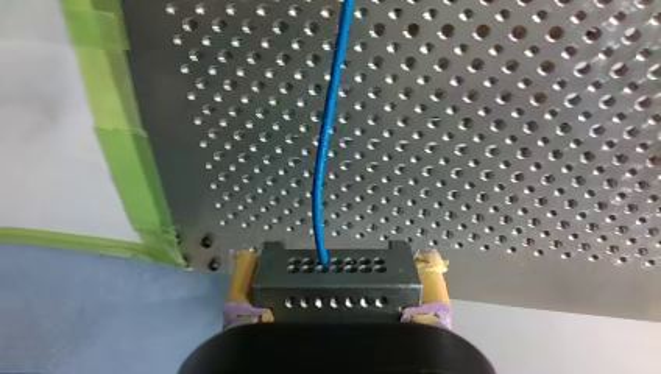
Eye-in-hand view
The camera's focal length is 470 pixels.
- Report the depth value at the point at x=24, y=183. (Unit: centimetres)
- 42.6 centimetres.
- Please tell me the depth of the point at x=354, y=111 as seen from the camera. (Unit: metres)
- 0.318 metres.
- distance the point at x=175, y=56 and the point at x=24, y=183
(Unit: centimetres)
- 22.2 centimetres.
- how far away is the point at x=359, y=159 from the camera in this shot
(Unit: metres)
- 0.342 metres.
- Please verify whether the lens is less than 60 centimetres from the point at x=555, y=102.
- Yes.
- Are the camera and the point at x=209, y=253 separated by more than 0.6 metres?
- No.
